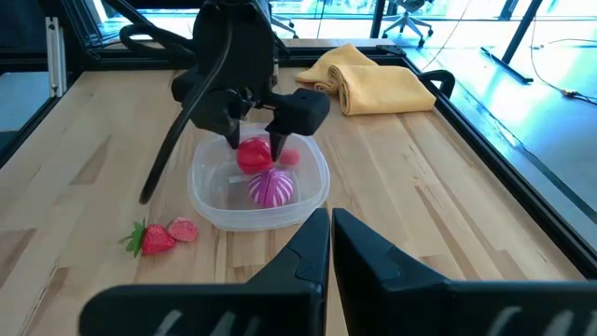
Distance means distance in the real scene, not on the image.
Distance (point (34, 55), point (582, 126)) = 129.7 inches.
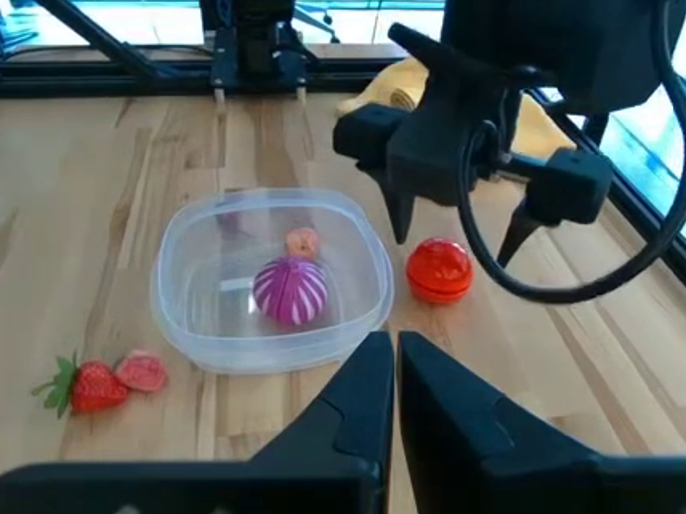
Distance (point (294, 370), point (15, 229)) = 12.0 inches.
